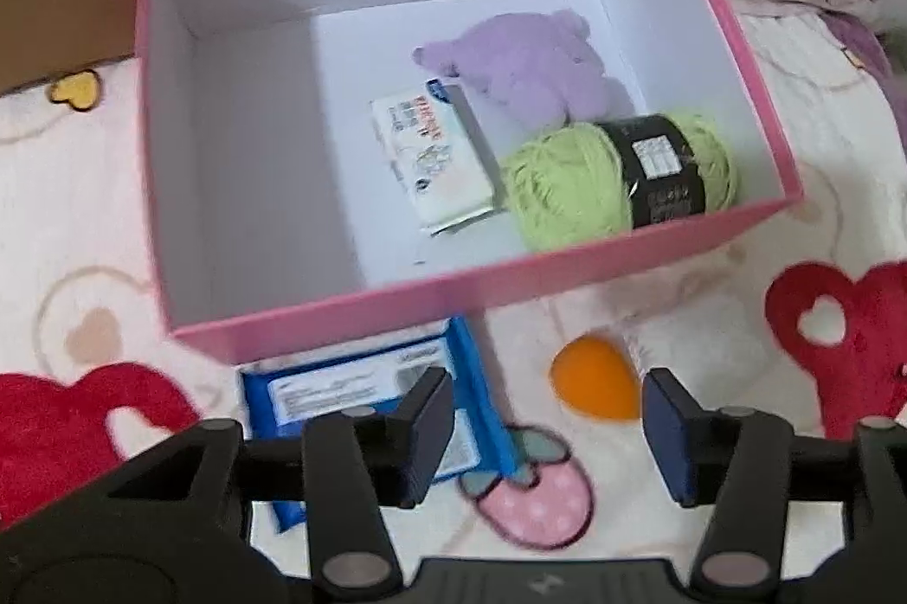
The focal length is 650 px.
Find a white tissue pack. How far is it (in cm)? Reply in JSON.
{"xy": [432, 153], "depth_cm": 34.6}
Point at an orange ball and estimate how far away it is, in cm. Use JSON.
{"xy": [591, 381], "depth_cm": 34.3}
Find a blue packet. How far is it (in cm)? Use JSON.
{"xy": [362, 390], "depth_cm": 30.5}
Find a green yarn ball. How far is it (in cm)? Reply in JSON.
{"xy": [613, 179], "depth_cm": 31.2}
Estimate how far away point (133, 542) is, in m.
0.057
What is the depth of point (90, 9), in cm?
28.0
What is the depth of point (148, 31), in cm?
24.1
